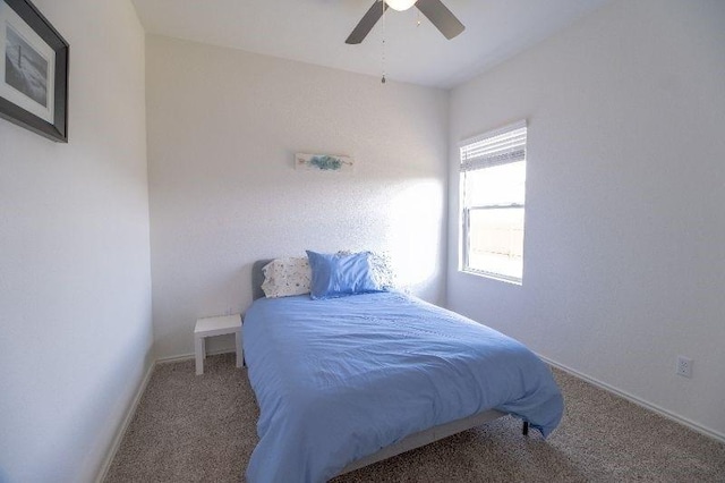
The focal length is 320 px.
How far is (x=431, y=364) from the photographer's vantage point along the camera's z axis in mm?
1523

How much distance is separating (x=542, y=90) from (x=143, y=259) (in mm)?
3576

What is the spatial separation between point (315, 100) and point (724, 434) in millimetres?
3818

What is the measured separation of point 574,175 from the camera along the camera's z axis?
2.52m

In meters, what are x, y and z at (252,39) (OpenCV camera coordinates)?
(-0.95, -1.74, 2.72)

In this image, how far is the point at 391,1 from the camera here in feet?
5.96

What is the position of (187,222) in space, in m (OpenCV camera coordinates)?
(-1.54, -0.16, 2.79)

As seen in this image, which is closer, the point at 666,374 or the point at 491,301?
the point at 666,374

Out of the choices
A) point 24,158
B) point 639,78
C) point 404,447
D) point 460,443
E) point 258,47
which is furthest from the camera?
point 258,47

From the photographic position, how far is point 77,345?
135cm

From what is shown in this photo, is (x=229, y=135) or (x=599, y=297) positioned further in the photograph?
(x=229, y=135)

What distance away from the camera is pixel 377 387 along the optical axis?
1.37m

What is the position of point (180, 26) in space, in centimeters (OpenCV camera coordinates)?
(-147, -173, 256)

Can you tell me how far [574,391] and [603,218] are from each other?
1.30 meters

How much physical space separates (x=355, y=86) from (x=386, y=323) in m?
2.52

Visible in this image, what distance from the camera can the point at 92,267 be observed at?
1526mm

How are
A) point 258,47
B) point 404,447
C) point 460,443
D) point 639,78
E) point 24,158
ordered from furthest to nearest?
point 258,47, point 639,78, point 460,443, point 404,447, point 24,158

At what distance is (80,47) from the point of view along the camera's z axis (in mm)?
1458

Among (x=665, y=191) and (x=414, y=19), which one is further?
(x=414, y=19)

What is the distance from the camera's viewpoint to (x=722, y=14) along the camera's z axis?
1.76 m

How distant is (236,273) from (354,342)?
1.67 meters

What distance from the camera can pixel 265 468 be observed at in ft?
4.04

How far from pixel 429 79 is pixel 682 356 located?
10.5 ft
